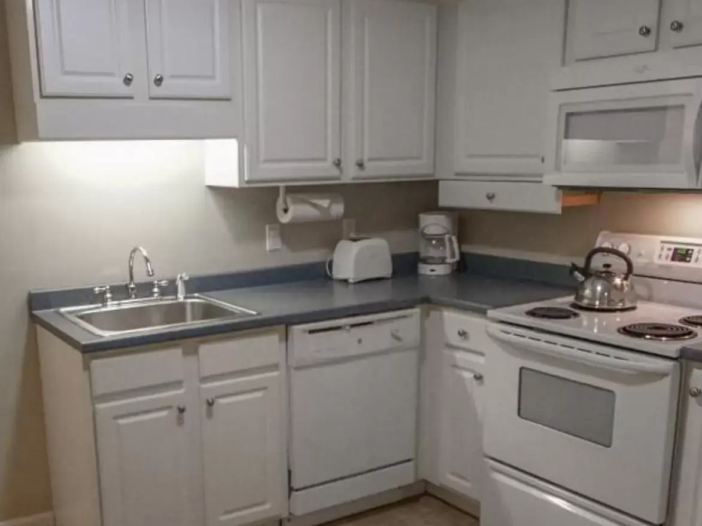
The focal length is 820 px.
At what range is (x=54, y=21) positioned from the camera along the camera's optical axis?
2.78 m

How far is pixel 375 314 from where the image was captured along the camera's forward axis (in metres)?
3.32

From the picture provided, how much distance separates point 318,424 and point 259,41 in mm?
1503

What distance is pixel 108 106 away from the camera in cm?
291

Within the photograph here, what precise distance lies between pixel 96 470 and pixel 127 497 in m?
0.16

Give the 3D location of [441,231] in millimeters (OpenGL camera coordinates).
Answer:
(412, 133, -4003)

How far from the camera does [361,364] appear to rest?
3302 mm

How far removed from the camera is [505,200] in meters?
3.56

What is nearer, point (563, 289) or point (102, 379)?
point (102, 379)

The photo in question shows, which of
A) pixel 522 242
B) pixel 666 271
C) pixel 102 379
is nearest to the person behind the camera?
pixel 102 379

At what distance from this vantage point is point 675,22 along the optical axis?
2.89 metres

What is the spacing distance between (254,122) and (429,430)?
1467 millimetres

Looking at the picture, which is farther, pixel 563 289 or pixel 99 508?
pixel 563 289

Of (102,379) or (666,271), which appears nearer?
(102,379)

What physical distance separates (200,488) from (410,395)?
1.00 meters

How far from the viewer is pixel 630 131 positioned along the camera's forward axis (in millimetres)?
2984

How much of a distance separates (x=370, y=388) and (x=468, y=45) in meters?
1.50

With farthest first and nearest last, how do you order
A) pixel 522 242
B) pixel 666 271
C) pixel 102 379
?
1. pixel 522 242
2. pixel 666 271
3. pixel 102 379

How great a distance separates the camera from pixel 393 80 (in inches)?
144

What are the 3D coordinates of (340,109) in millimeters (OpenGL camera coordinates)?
(-60, 618, -3517)

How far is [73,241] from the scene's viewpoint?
3.19m

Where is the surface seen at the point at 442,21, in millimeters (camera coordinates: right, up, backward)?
(376, 1024, -3768)

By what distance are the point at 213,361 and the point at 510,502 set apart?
1.24 meters
